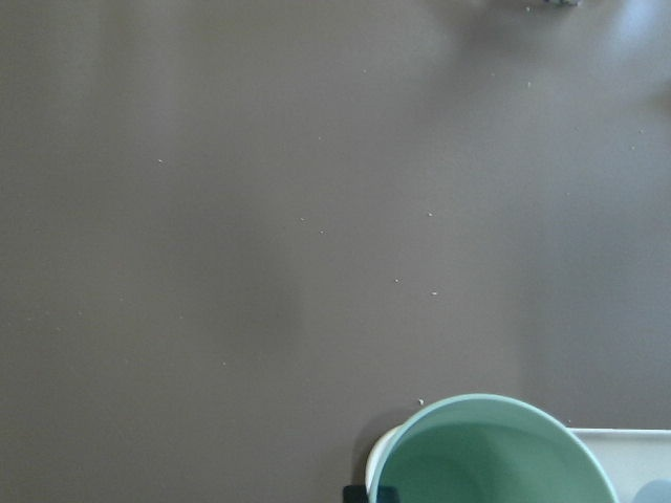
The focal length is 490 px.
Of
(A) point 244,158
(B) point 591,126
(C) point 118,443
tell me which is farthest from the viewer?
(B) point 591,126

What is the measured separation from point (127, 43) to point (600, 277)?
40.9 centimetres

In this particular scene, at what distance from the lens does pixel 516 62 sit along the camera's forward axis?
416mm

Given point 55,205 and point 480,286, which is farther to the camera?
point 480,286

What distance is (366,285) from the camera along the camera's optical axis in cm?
36.1

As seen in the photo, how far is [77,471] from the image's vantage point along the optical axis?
30.6 centimetres

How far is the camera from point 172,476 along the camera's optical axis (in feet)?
1.04

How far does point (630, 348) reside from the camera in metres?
0.39

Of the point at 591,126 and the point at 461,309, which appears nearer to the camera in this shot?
the point at 461,309

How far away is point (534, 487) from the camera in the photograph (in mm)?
204

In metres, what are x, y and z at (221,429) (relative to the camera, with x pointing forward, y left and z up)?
(0.327, 0.076, -0.117)

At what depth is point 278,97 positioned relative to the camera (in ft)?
1.22

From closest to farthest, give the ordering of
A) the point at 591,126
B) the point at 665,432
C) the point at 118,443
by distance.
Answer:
the point at 118,443 → the point at 665,432 → the point at 591,126

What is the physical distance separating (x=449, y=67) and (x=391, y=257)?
0.17 m

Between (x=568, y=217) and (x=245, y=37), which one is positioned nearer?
(x=245, y=37)

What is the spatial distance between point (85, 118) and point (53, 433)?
21.1 centimetres

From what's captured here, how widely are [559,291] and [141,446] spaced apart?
32.8cm

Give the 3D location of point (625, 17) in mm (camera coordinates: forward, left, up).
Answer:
(446, -266, 219)

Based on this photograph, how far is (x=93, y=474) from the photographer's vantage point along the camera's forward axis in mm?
308

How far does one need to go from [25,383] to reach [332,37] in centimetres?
33.0

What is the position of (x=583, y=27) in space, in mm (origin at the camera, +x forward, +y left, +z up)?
(435, -222, 203)

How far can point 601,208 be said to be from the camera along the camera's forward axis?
0.41m

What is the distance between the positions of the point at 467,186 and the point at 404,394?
169 mm
